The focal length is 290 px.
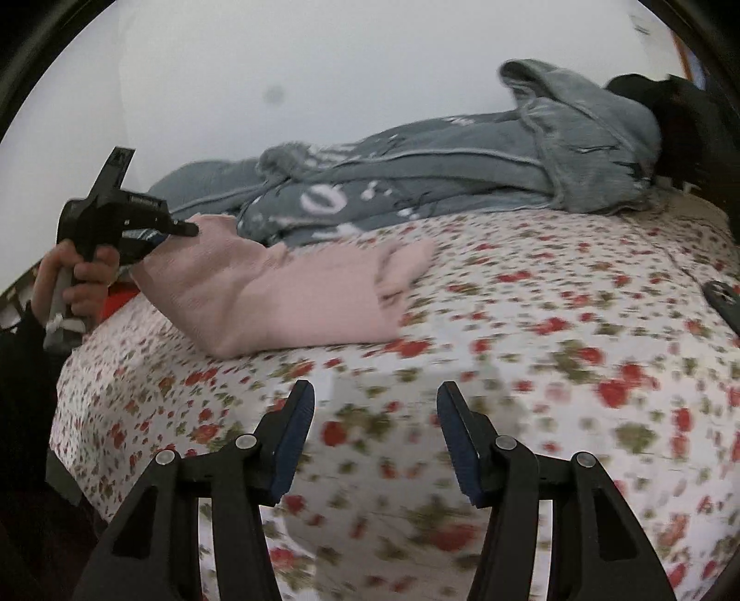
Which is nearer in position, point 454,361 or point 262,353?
point 454,361

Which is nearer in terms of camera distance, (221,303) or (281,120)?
(221,303)

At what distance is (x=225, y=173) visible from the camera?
2.041 ft

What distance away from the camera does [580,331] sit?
16.9 cm

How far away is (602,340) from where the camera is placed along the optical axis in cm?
15.4

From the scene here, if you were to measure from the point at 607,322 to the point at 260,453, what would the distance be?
0.773ft

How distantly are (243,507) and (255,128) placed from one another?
1.062 meters

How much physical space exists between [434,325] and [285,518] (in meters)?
0.175

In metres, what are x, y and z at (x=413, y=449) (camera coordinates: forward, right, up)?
(0.141, 0.021, -0.072)

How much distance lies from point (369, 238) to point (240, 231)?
1.064ft

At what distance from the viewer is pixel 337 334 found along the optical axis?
235 mm

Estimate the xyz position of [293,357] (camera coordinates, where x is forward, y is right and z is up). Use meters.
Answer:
(0.235, -0.069, -0.036)

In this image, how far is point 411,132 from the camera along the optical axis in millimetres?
632

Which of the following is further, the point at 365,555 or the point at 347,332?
the point at 347,332

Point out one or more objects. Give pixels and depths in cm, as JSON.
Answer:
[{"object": "floral sheet", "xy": [555, 347], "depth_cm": 16.3}]

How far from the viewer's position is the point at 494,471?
0.066 m

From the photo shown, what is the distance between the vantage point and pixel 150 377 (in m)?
0.273

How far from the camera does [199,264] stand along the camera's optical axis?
0.847ft
